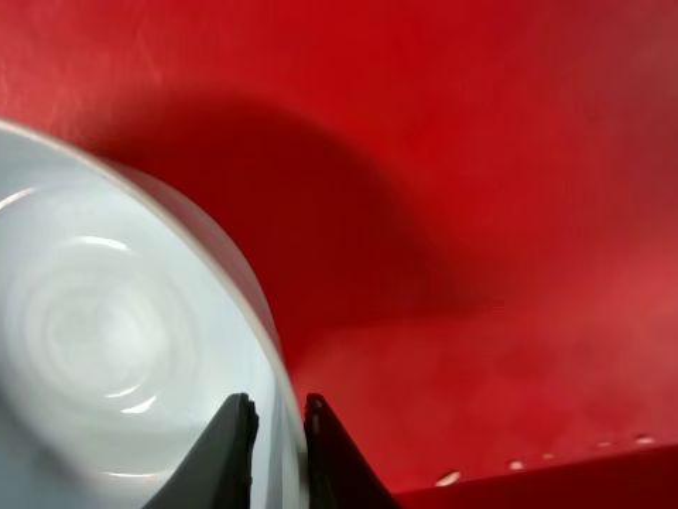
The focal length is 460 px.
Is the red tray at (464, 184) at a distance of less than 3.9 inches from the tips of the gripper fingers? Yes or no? yes
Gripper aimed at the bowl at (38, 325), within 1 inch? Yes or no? no
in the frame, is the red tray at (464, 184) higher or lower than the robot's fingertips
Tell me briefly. The red tray at (464, 184) is higher in the frame.
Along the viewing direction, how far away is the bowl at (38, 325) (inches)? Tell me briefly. Estimated at 4.9 inches.
